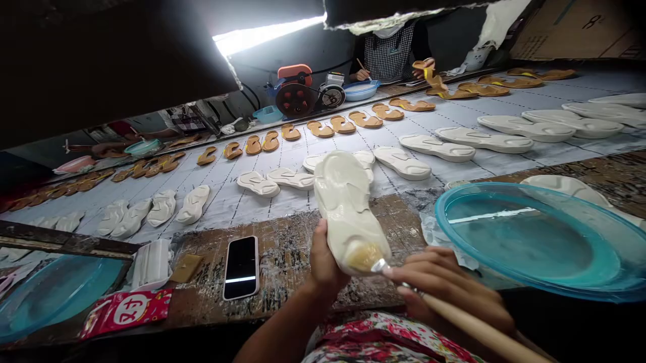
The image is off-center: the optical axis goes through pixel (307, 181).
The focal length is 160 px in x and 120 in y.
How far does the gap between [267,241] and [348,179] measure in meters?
0.31

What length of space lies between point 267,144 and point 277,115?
16.26 inches

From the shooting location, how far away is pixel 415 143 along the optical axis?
57.8 centimetres

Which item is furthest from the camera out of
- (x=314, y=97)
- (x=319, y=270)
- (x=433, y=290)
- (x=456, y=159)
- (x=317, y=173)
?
(x=314, y=97)

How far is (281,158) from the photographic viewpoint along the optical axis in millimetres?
757

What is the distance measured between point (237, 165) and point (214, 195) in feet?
0.81

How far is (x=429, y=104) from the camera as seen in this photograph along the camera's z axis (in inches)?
31.57

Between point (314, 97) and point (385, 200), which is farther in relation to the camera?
point (314, 97)

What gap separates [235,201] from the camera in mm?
608

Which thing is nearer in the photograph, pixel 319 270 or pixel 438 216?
pixel 319 270

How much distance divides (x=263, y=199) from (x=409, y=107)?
92.3 cm

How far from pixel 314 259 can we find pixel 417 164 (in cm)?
48.7

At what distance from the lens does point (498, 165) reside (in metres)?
0.46

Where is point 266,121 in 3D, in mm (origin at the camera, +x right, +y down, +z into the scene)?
(-289, -567, 1135)

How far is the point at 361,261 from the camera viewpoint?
0.583 ft

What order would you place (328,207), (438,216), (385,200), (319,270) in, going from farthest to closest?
(385,200), (438,216), (328,207), (319,270)

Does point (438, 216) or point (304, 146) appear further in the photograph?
point (304, 146)

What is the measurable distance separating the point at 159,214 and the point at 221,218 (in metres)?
0.30

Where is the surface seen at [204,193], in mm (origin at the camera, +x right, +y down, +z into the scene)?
(-434, 64, 677)

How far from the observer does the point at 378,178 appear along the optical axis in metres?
0.53

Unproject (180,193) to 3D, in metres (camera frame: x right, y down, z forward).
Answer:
(-0.581, 0.074, 0.740)

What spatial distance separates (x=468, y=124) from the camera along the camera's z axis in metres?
0.63

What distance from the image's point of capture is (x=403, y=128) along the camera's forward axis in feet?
2.32
